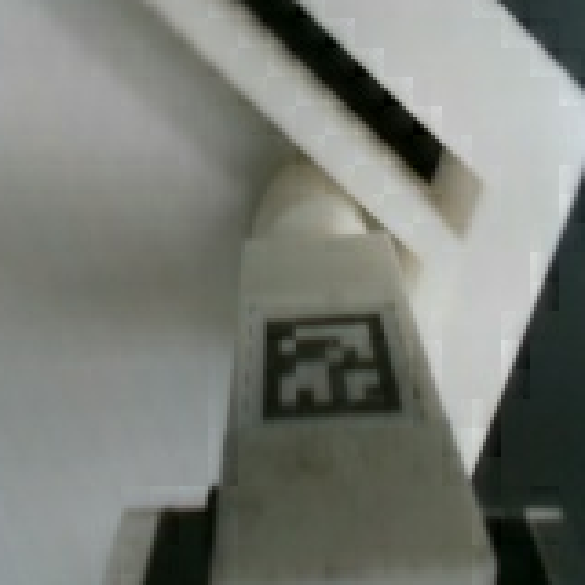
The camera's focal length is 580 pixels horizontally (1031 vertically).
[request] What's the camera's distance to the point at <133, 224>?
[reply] 15.6 cm
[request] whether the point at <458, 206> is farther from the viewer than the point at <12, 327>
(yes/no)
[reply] no
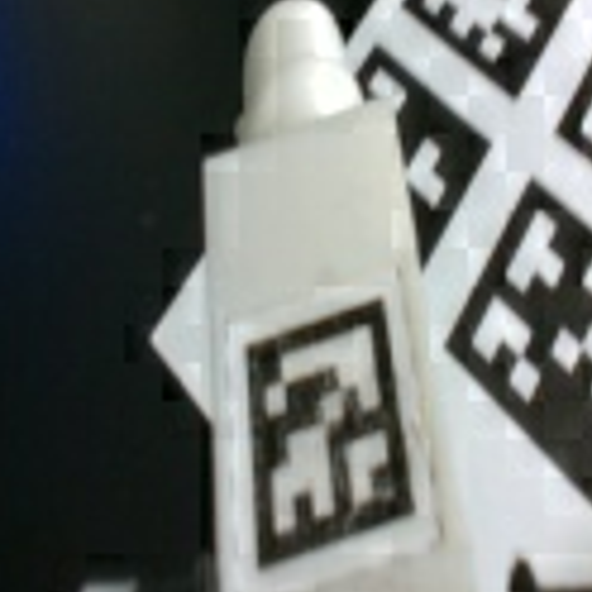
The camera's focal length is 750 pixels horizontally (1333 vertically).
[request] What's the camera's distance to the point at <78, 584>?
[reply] 20.0 cm
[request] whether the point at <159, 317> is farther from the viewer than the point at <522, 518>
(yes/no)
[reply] yes
